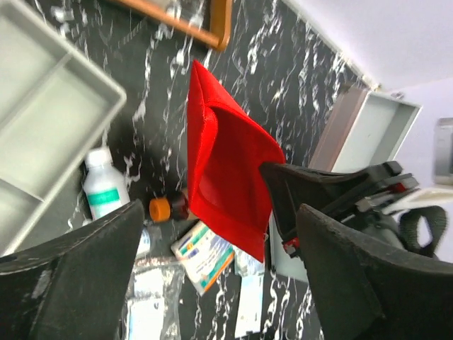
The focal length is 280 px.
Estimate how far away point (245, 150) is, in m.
0.276
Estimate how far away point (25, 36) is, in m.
0.289
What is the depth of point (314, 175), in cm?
23.3
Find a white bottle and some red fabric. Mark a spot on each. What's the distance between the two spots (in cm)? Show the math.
White bottle: pixel (104, 185), depth ≈ 29.9 cm
Red fabric: pixel (228, 145), depth ≈ 27.5 cm
Gap in the image plane ≈ 14.0 cm
Depth gap = 29.9 - 27.5 = 2.4 cm
Distance = sqrt(gap in the image plane^2 + depth gap^2) = sqrt(14.0^2 + 2.4^2) = 14.2 cm
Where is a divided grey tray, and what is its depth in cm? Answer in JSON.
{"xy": [59, 99], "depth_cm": 30.8}
